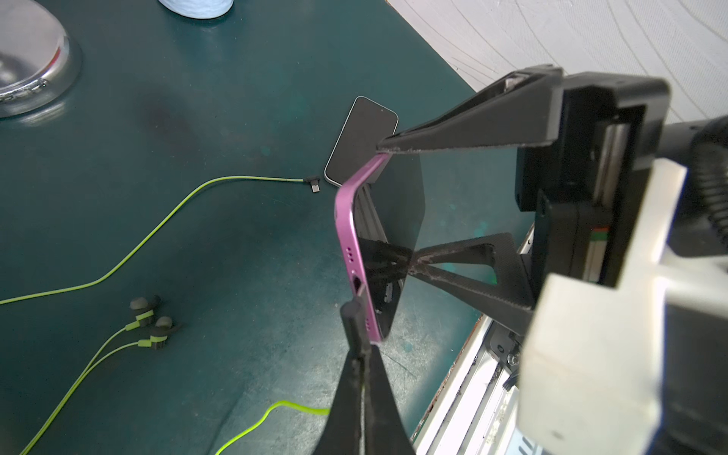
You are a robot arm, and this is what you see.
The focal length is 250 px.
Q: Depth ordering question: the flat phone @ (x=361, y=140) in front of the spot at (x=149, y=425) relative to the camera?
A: no
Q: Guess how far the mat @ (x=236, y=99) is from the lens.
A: 33.4 cm
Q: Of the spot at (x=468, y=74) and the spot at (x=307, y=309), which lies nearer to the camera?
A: the spot at (x=307, y=309)
